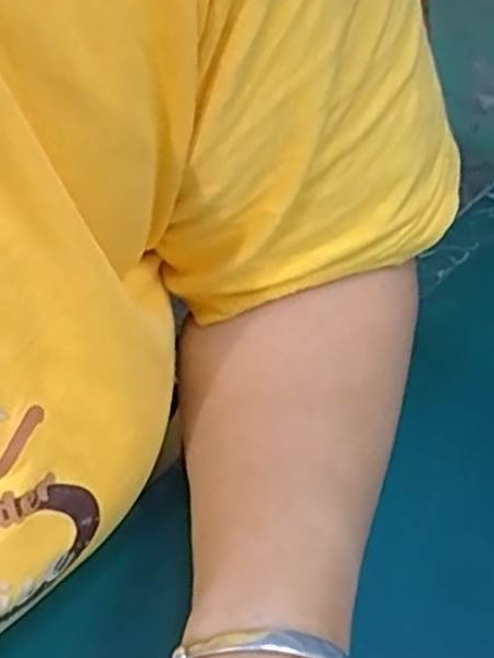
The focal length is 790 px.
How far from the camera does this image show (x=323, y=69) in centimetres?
20.1

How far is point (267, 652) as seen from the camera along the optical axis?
7.46 inches

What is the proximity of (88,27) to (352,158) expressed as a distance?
93 millimetres

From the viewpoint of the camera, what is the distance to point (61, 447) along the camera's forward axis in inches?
8.42

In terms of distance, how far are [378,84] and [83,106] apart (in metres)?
0.091

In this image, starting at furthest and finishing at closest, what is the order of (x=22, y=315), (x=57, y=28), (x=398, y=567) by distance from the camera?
(x=398, y=567) → (x=22, y=315) → (x=57, y=28)

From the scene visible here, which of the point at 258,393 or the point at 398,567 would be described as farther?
the point at 398,567

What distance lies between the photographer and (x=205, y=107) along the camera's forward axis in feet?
0.623

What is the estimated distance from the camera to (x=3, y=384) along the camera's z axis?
0.192 metres

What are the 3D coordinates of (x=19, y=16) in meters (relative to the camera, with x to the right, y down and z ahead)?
(-0.042, -0.057, 0.155)

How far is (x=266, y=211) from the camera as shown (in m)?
0.222

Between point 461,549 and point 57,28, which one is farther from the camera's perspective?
point 461,549

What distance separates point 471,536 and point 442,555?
0.049ft

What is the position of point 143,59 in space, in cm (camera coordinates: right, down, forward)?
(-2.1, -5.5, 17.2)

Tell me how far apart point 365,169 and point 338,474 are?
91 mm

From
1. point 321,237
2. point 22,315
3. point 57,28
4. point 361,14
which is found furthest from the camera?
point 321,237

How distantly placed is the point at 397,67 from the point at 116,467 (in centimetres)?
14.1

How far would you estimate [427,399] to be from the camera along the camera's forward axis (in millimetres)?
341

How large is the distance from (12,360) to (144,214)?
0.050 meters

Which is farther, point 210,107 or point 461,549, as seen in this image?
point 461,549

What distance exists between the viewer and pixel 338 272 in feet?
0.858

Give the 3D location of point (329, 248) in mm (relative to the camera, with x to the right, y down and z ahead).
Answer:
(26, -25, 251)

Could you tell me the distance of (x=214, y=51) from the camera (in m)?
0.181
